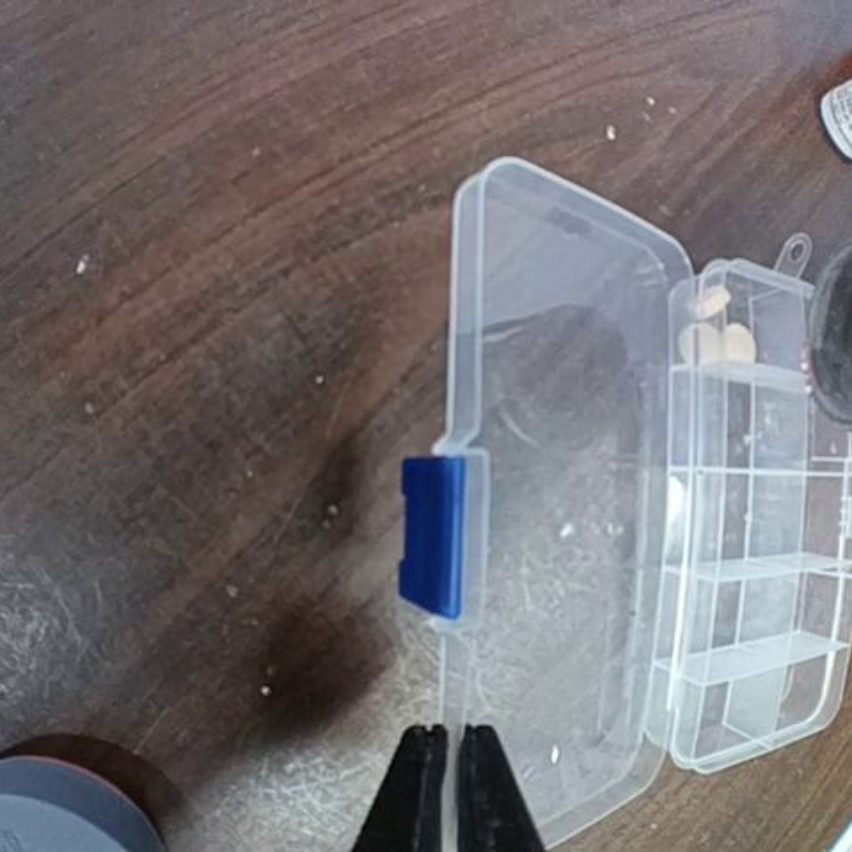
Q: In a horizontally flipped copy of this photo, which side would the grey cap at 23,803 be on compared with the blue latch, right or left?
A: right
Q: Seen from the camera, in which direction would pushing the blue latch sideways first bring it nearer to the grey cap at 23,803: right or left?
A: left
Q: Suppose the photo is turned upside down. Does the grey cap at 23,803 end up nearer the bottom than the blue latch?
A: no
